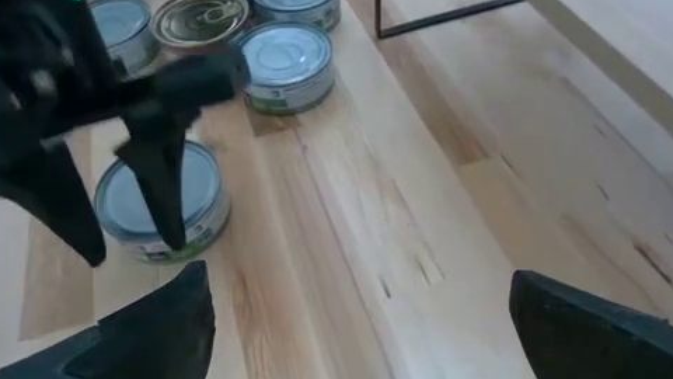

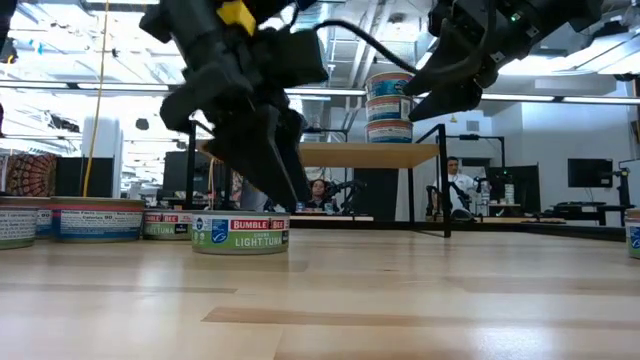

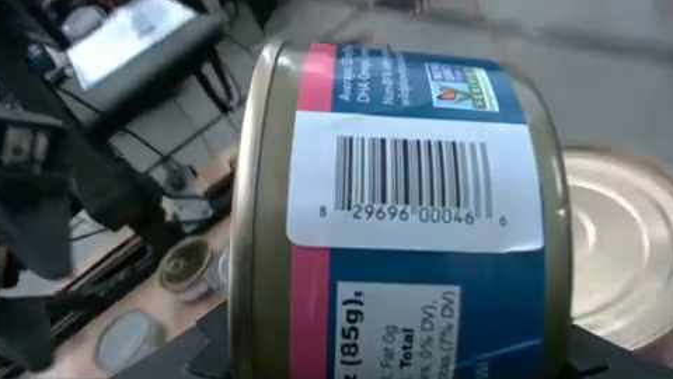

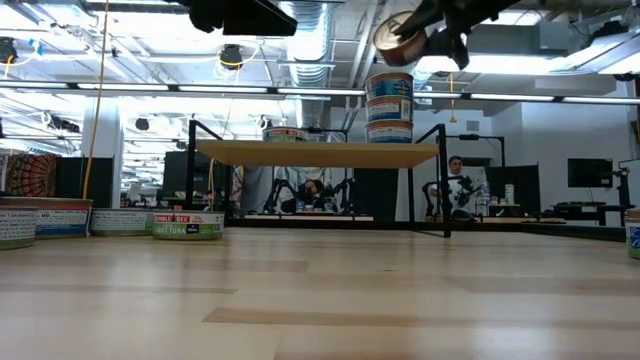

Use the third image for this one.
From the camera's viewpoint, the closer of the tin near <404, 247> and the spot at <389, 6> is the tin near <404, 247>.
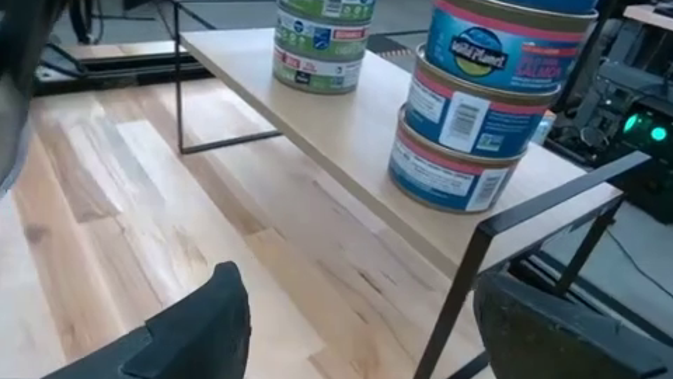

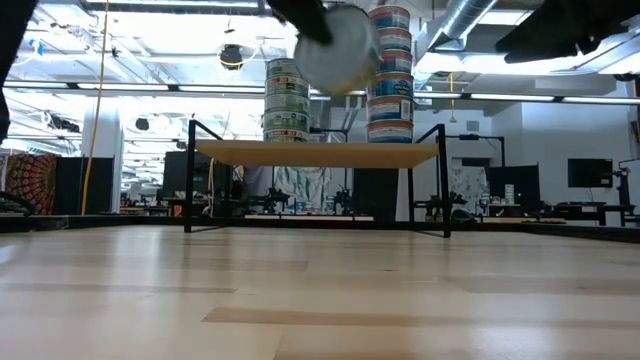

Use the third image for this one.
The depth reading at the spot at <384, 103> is seventy millimetres.
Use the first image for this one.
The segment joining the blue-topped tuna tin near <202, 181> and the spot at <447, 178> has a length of one hundred seventy-three millimetres.
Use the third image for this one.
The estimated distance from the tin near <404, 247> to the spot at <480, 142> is twenty-one millimetres.
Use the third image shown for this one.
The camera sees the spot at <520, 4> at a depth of two thousand four hundred twenty-five millimetres.
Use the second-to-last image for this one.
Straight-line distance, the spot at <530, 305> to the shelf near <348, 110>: three hundred thirty millimetres.
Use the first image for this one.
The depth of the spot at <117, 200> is two hundred eighty-six millimetres.
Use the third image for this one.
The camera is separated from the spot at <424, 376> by fifty-nine millimetres.
